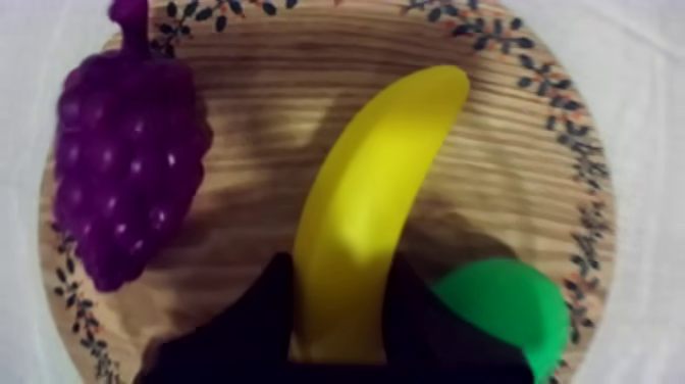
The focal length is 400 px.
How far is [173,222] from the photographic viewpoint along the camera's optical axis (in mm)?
154

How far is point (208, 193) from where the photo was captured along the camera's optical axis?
0.566 ft

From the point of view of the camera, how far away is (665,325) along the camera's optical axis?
0.647ft

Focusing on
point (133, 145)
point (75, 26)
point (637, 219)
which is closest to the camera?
point (133, 145)

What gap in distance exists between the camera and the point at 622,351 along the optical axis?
19.6 centimetres

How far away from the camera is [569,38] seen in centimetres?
17.1

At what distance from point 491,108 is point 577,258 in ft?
0.288

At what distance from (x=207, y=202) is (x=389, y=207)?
96mm

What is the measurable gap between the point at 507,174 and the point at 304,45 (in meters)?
0.107

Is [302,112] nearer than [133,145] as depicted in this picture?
No

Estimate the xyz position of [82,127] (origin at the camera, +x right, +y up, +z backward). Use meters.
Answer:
(-0.093, 0.023, -0.111)

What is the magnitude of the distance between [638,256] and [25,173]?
356mm

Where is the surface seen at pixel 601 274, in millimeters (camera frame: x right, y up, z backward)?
(130, -42, -176)

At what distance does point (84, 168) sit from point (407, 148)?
111 mm

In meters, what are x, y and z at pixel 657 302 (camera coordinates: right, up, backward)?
(0.197, -0.071, -0.194)

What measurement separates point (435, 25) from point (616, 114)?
0.112 m

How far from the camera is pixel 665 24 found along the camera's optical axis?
173 millimetres

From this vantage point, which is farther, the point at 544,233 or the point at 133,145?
the point at 544,233

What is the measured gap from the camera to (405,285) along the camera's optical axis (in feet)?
0.360

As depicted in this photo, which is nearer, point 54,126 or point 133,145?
point 133,145

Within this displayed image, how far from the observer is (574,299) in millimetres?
178

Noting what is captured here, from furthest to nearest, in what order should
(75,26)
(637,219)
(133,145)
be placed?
(637,219) > (75,26) > (133,145)

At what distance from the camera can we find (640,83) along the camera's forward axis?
0.579ft
